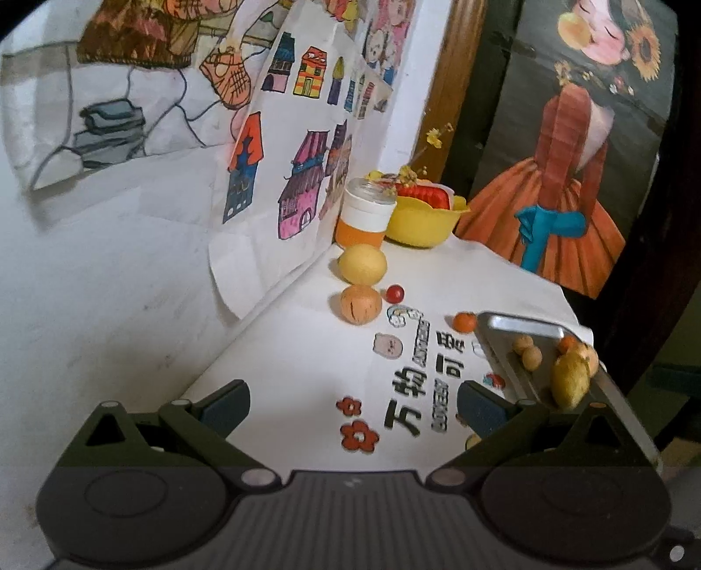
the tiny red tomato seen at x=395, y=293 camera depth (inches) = 16
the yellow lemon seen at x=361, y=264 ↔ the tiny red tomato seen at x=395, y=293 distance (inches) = 2
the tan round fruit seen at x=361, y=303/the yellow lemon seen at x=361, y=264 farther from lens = yellow lemon
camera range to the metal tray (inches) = 17
